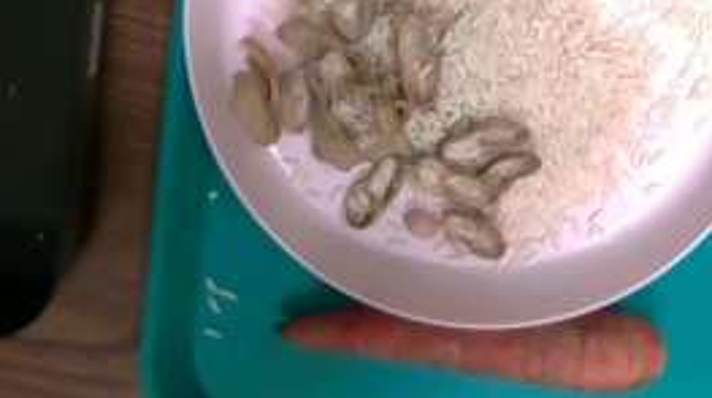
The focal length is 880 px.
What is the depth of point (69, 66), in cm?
28.3
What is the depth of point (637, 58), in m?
0.284
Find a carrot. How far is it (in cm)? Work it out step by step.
Pixel: (596, 353)
Opposite edges: (304, 348), (664, 352)
Apparent size = sqrt((664 - 304)**2 + (352 - 348)**2) = 360 px
Actual size ~ 12.1 cm
Distance = focal length * actual size / apparent size = 880 * 12.1 / 360 = 29.6 cm
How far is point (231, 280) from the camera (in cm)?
30.1
